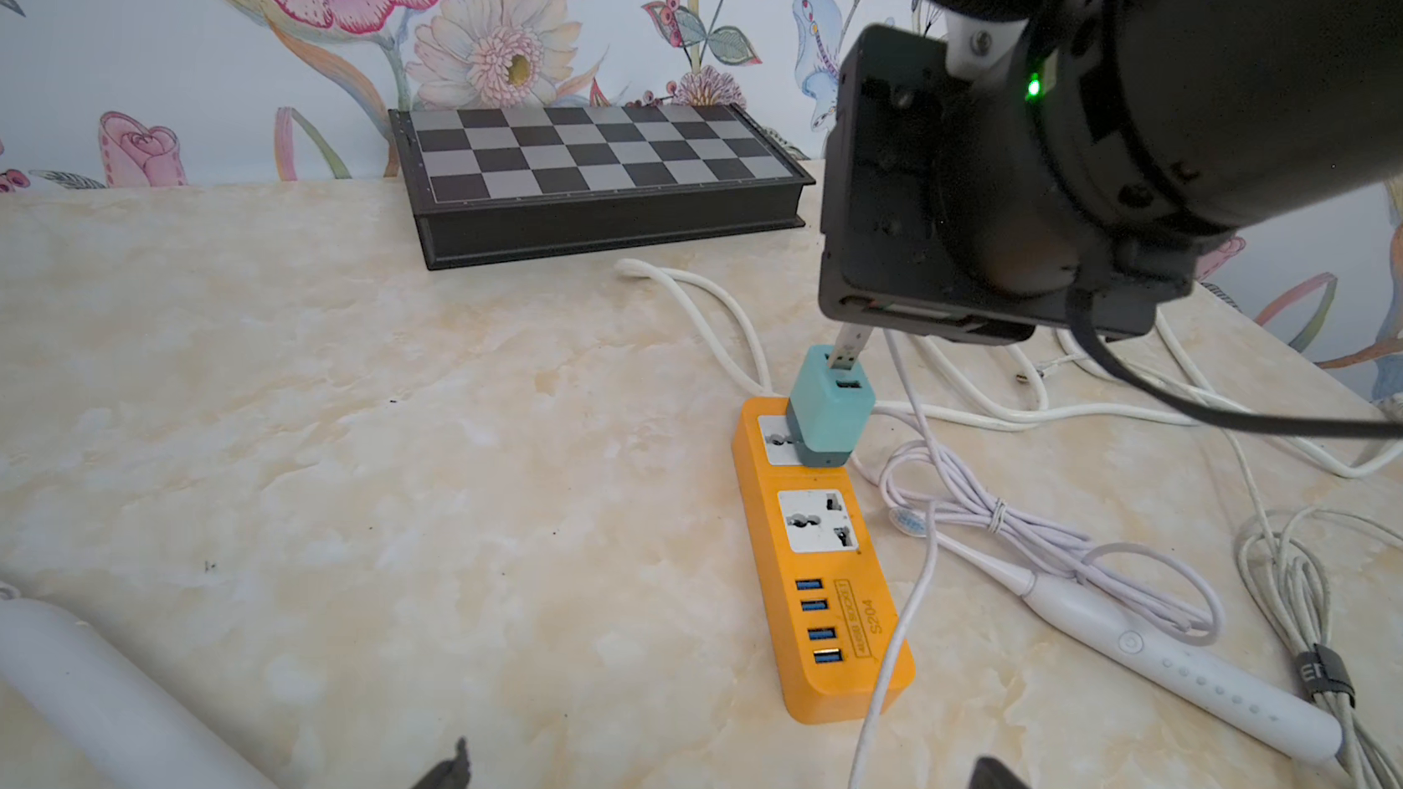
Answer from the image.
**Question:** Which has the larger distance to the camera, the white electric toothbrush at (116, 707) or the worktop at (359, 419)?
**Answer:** The worktop.

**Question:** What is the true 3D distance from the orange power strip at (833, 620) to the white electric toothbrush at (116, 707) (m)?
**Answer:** 0.256 m.

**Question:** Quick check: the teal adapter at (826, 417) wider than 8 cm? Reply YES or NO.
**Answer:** NO.

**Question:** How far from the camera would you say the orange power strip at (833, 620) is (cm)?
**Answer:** 23.8 cm.

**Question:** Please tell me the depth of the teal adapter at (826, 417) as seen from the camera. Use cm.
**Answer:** 26.5 cm.

